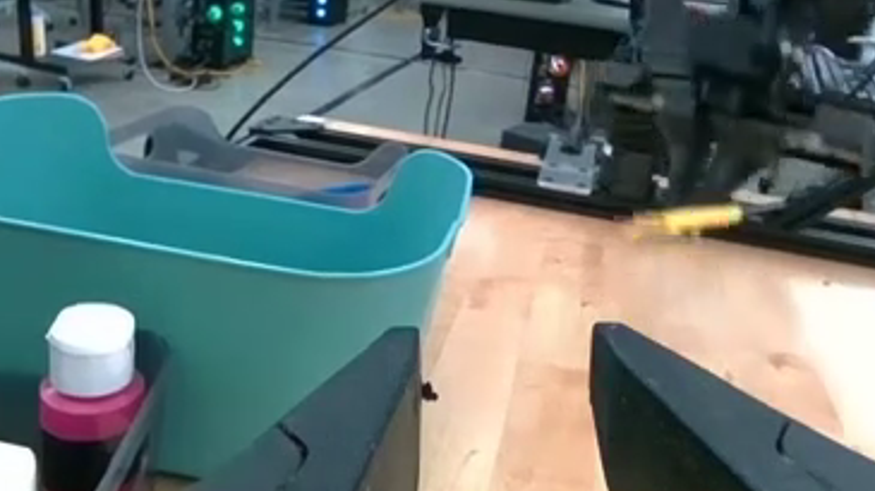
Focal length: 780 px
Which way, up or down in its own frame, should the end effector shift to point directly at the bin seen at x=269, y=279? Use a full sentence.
For pointing at the bin seen at x=269, y=279, the required vertical shift in the gripper's own frame is down.
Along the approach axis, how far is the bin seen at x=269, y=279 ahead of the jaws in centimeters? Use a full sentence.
Along where the gripper points, the separation between its tips and the bin seen at x=269, y=279 is 15 cm.
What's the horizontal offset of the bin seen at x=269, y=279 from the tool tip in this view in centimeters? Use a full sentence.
The left/right gap between the gripper fingers and the bin seen at x=269, y=279 measures 7 cm left.
